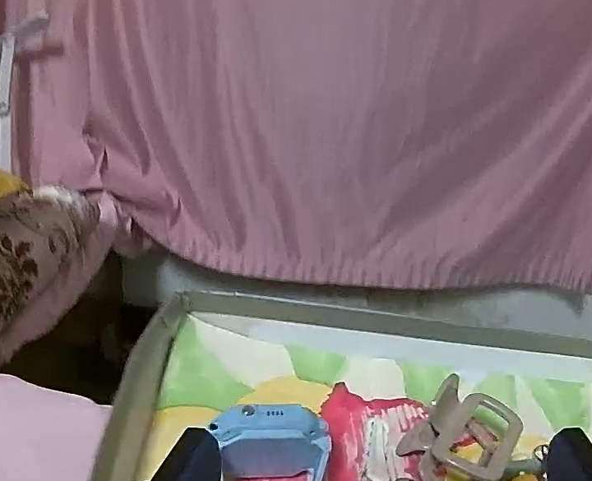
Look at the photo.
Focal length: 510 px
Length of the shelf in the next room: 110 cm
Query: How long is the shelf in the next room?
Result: The shelf in the next room is 110 cm long.
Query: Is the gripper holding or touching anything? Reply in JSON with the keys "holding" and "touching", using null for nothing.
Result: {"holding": null, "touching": null}
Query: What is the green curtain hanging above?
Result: The curtain is pink, above a tray.
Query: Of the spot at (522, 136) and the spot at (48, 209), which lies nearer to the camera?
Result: the spot at (48, 209)
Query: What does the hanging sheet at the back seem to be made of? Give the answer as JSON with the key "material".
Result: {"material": "fabric"}
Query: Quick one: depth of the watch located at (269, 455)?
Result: 20 centimeters
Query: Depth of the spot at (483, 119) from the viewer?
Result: 107 centimeters
